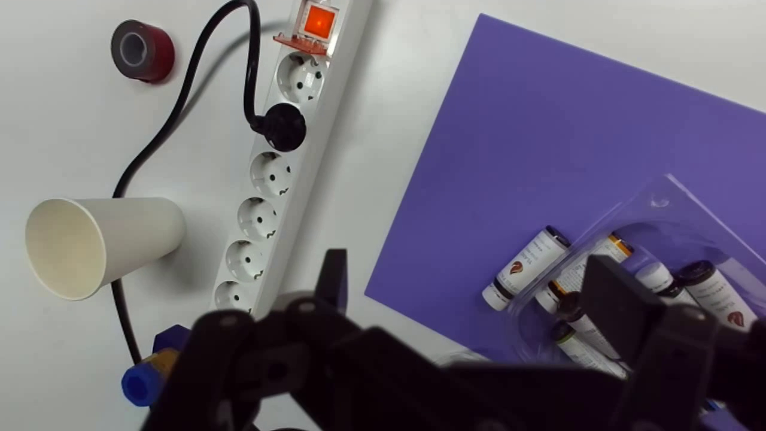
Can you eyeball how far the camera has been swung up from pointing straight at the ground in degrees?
~19°
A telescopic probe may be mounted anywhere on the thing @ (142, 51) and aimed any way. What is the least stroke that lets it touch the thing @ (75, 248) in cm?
~10 centimeters
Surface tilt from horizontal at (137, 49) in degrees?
~4°
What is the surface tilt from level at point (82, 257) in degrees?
~5°
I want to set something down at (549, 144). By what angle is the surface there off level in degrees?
~1°
